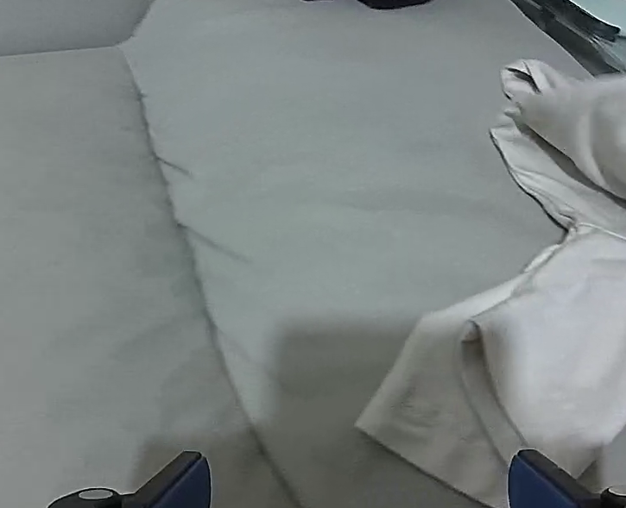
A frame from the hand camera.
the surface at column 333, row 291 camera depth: 27 cm
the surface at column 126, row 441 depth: 22 cm
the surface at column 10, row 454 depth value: 20 cm
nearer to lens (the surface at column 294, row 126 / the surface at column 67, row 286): the surface at column 67, row 286
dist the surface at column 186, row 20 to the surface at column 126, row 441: 32 cm
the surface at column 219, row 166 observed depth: 34 cm
